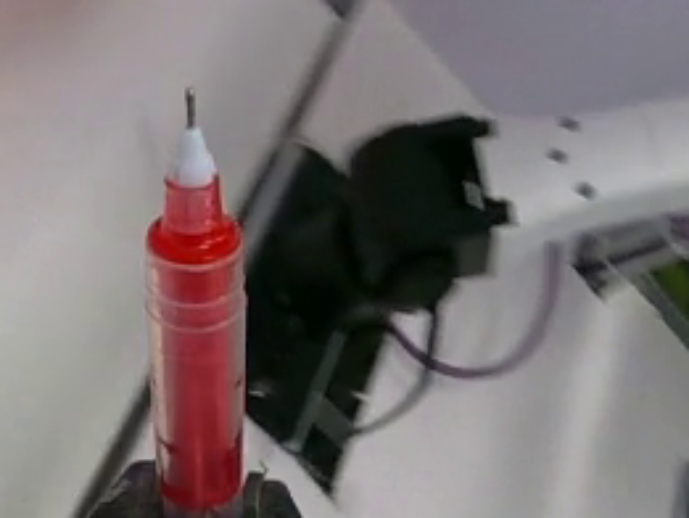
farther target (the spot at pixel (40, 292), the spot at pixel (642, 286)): The spot at pixel (642, 286)
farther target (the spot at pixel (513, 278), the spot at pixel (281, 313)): The spot at pixel (513, 278)
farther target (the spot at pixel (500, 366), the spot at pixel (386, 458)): The spot at pixel (500, 366)
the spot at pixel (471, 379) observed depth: 734 millimetres
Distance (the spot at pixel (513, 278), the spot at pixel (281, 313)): 276 millimetres
